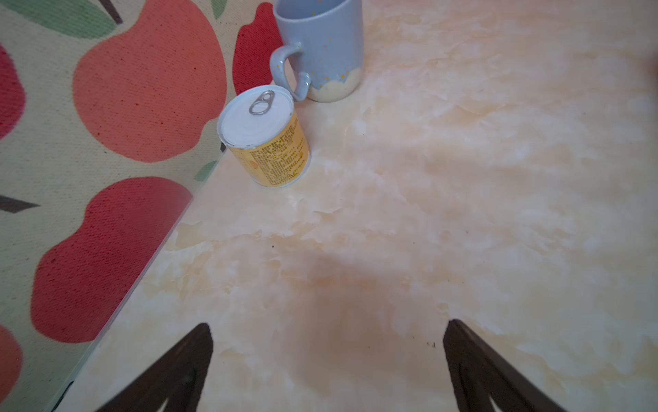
- Along the tool's pointing axis, how far past the tip is the blue mug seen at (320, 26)?
- 19.7 centimeters more.
- Determine whether the tin can is within 33 centimeters of the end-effector fingertips. (Y/N)
- Y
- how far should the hand go to the side and up or down to be in front of the blue mug
- Roughly 0.3 centimeters left and 12.8 centimeters up.
